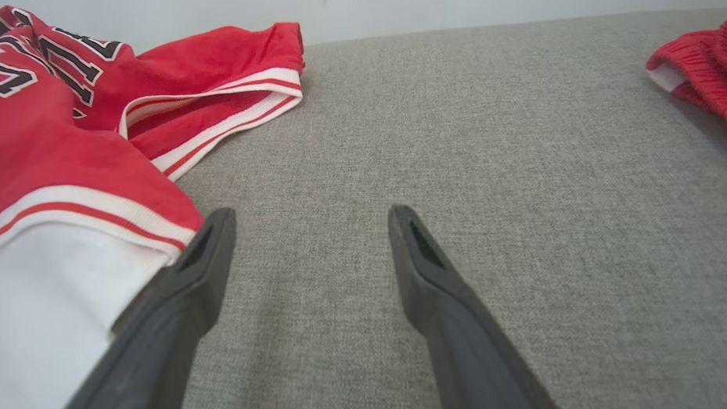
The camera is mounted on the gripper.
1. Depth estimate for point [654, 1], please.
17.9 in
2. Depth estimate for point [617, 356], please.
4.7 in
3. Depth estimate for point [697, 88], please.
7.5 in
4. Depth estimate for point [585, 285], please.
5.4 in
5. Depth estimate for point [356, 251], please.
6.0 in
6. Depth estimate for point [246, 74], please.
9.4 in
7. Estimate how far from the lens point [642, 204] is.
6.3 in
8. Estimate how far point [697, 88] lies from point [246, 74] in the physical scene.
9.4 in
